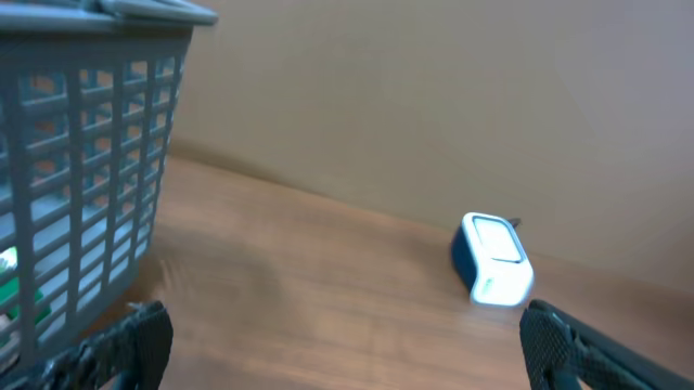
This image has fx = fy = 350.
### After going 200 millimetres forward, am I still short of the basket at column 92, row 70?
no

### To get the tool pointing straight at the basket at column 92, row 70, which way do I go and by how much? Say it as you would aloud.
one hundred forty-two millimetres left / forty-nine millimetres up

